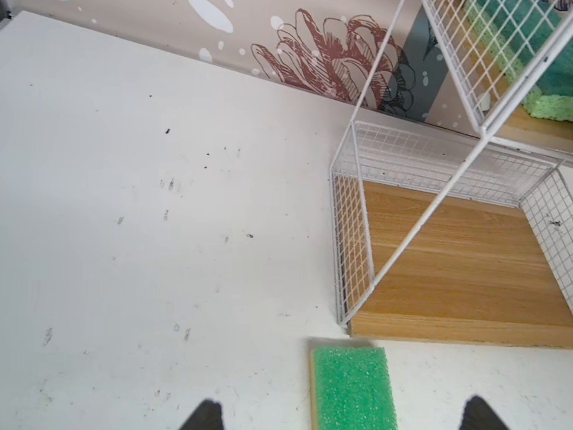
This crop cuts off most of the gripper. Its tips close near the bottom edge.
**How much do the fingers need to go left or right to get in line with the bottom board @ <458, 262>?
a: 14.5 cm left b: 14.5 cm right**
b

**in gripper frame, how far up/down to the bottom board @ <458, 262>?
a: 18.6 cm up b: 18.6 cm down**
b

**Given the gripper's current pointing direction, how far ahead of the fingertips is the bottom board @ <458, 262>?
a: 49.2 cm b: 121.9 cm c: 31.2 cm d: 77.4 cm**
c

